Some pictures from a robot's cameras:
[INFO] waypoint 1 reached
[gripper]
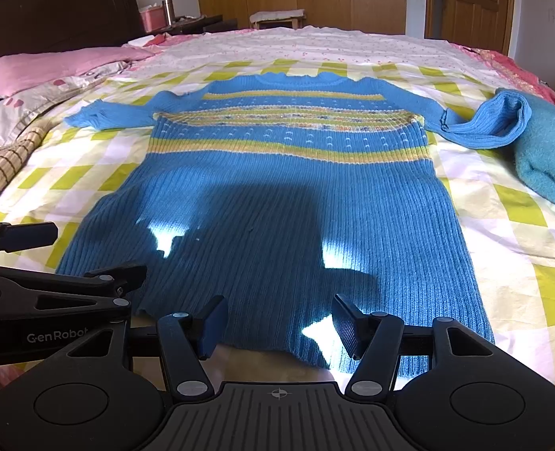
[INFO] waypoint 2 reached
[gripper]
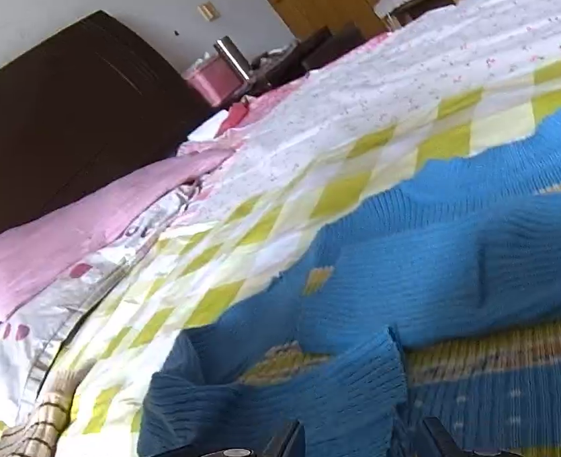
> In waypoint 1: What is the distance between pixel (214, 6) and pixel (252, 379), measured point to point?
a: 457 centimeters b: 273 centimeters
b: 273 centimeters
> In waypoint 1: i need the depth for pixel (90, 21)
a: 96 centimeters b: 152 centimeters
a: 96 centimeters
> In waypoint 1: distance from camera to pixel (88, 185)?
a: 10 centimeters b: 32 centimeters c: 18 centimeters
b: 32 centimeters
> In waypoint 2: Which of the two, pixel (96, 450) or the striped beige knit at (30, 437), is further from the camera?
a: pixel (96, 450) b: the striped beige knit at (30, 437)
b: the striped beige knit at (30, 437)
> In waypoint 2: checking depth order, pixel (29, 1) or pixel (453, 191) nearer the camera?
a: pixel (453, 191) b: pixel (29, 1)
a: pixel (453, 191)
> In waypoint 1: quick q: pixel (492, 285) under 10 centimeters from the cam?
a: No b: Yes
a: No
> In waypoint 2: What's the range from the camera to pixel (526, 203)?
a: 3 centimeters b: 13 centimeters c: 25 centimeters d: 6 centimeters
c: 25 centimeters
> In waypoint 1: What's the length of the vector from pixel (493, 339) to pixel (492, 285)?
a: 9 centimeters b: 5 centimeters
b: 5 centimeters
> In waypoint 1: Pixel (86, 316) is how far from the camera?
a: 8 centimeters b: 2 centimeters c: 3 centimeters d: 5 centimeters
a: 8 centimeters
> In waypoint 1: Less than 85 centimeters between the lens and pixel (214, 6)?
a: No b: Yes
a: No
